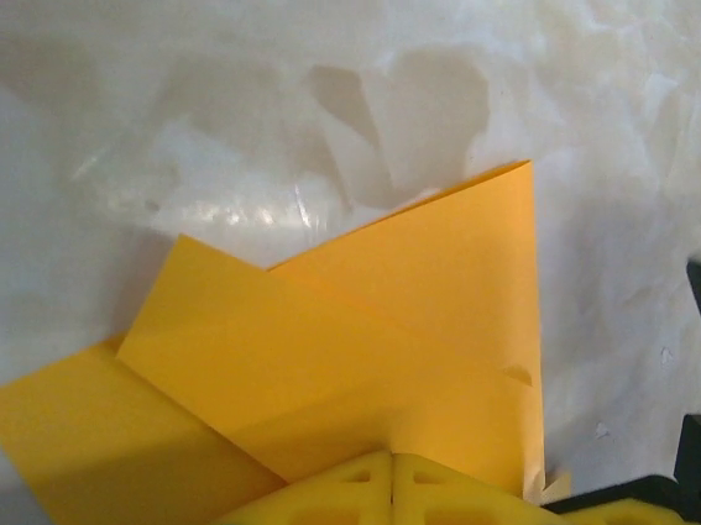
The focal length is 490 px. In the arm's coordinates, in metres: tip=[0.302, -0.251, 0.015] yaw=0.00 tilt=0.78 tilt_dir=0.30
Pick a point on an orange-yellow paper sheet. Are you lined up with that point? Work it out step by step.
Orange-yellow paper sheet: at (383, 339)
Spot straight below the gripper: (385, 474)
Gap right in the picture ~ -0.002 m
Gap up in the picture ~ 0.029 m
Picture right, in the arm's axes = (cos(yaw), sin(yaw)) = (cos(0.00), sin(0.00)) = (1.000, 0.000)
Picture up, in the arm's axes = (-sin(yaw), cos(yaw)) = (0.000, 1.000)
Move = gap right * picture right + gap up * picture up = -0.002 * (1.000, 0.000) + 0.029 * (0.000, 1.000) = (-0.002, 0.029) m
Target = tip + move = (0.302, -0.251) + (-0.002, 0.029) = (0.300, -0.222) m
Distance to move = sqrt((-0.002)**2 + 0.029**2) = 0.029 m
Lined up (within 0.02 m)? 0.029 >= 0.02, so no
